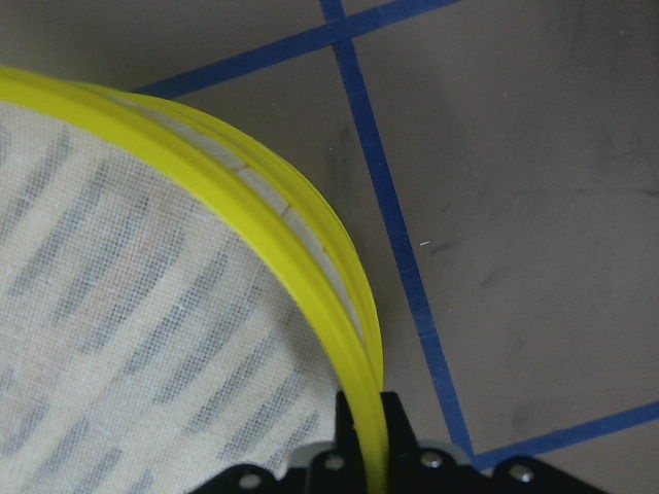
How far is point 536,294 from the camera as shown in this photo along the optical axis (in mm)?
249

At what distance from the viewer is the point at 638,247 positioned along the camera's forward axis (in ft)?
0.807

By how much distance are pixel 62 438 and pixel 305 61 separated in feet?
0.623

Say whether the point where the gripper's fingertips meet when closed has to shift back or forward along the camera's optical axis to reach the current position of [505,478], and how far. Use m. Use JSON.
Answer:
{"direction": "back", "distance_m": 0.056}

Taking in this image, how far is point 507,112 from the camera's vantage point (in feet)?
0.783

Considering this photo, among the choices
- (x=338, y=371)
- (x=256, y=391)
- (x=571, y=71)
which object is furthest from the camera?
(x=571, y=71)

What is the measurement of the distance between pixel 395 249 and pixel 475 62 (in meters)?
0.101

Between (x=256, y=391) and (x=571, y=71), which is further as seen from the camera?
(x=571, y=71)

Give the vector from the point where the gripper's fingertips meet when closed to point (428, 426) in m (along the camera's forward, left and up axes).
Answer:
(0.098, -0.040, -0.039)

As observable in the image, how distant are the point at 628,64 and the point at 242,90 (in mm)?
193

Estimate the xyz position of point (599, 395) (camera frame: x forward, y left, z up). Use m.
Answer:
(0.255, -0.142, -0.082)

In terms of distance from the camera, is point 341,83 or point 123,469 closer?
point 123,469

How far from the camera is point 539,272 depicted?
9.75 inches

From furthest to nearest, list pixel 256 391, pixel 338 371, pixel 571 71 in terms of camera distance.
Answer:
pixel 571 71 > pixel 256 391 > pixel 338 371

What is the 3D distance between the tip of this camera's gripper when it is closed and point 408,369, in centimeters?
9.9

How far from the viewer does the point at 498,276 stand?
248 millimetres

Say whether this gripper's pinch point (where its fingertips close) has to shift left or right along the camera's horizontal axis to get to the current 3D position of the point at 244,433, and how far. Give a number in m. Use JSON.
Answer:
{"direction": "left", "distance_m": 0.040}

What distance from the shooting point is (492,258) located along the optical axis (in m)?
0.247

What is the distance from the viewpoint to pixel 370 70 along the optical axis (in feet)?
0.776

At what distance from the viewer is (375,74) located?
0.237m

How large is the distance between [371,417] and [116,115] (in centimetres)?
8.9

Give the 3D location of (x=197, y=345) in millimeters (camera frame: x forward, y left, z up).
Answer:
(147, 43, -31)

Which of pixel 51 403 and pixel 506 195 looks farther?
pixel 506 195

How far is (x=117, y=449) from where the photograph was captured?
0.507ft

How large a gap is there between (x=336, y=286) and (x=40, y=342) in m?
0.097

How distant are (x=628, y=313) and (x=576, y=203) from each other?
0.066 metres

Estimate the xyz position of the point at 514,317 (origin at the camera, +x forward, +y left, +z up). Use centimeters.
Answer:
(25.0, -9.4, -3.9)
